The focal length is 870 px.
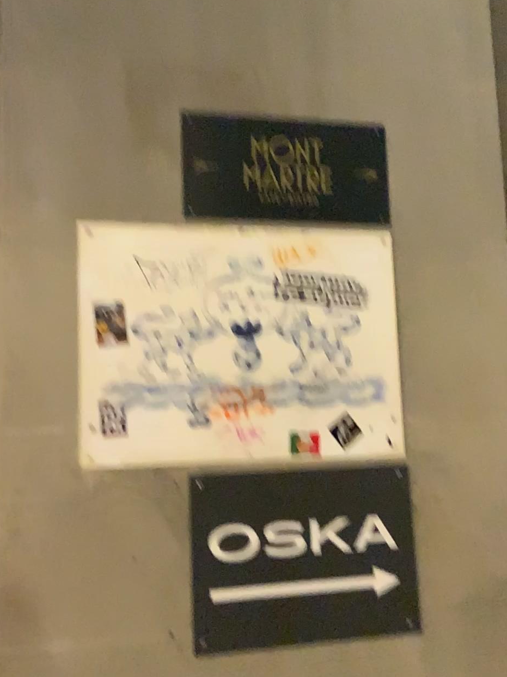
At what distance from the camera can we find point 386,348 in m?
2.20

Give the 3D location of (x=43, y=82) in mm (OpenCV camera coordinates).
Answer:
(-501, -610, 2042)

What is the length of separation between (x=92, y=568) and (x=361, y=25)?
1.54 m

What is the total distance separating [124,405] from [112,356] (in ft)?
0.38

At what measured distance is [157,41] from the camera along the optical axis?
213 cm

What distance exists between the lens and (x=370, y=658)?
2.09 m

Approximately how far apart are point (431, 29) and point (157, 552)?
61.2 inches

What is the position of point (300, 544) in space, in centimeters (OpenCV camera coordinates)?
(11, 49, 208)

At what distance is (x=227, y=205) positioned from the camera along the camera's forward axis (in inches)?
83.7

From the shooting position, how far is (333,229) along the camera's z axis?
220 centimetres

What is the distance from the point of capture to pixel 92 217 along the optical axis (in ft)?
6.68

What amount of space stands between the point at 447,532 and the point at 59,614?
96 centimetres

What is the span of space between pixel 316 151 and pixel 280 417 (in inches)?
27.0

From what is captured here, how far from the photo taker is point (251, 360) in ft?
6.88

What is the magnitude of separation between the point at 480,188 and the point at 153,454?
1129 millimetres

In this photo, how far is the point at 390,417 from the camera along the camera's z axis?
2.18 metres

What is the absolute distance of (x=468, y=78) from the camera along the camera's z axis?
93.4 inches

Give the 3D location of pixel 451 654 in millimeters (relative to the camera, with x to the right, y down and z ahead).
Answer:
(485, 771, 2151)
